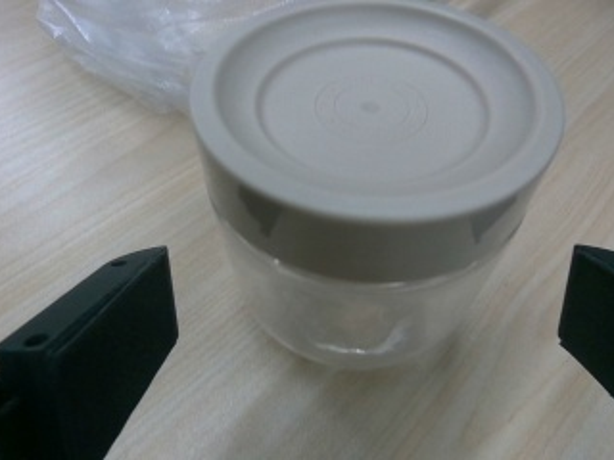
- the spot at (x=467, y=284) or the upright lidded jar located at (x=373, y=181) in front: The upright lidded jar located at (x=373, y=181)
- the spot at (x=87, y=46) or the spot at (x=478, y=298) in front: The spot at (x=478, y=298)
- the spot at (x=451, y=39) or the spot at (x=584, y=334) in front: The spot at (x=584, y=334)
